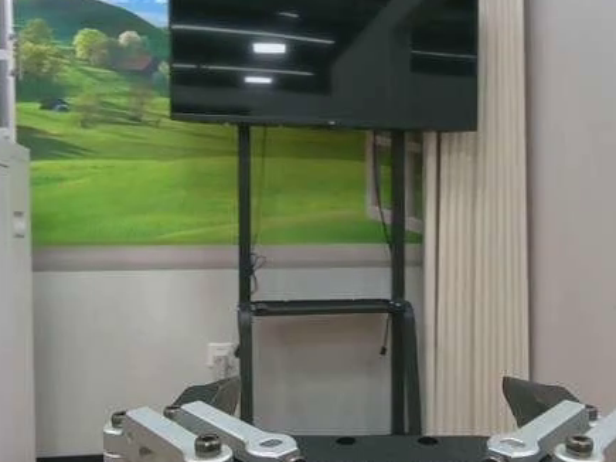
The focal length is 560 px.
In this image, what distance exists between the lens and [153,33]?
1.89m

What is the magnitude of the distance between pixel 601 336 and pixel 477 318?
1.380ft

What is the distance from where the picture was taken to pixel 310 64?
168.6 centimetres

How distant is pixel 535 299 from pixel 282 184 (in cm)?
96.0

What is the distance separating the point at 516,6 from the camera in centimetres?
185.3

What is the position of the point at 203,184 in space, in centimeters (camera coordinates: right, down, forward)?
(-35.1, -15.2, 190.3)

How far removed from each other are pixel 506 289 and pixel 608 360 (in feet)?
1.42

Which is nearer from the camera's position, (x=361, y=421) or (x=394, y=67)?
(x=394, y=67)

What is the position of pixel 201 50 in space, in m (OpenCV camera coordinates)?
(-0.304, -0.518, 1.643)

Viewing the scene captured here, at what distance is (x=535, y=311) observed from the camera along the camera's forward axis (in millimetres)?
1847

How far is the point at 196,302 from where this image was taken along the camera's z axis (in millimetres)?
1903

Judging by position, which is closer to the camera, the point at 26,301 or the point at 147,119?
the point at 26,301

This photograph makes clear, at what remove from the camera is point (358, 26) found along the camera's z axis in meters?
1.70

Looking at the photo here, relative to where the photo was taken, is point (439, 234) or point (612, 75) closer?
point (612, 75)

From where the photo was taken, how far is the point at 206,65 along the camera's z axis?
1647 mm

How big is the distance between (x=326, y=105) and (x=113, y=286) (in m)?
0.92

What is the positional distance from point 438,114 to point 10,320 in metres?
1.35

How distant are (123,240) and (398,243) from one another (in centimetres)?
91.4

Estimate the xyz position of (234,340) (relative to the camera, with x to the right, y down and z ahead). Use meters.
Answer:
(-0.253, 0.381, 1.916)

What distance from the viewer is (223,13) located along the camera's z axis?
1.65 m

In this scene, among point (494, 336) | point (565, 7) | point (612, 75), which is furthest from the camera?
point (494, 336)

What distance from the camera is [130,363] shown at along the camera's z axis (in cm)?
188.4

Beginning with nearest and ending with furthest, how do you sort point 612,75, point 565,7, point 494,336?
point 612,75 < point 565,7 < point 494,336
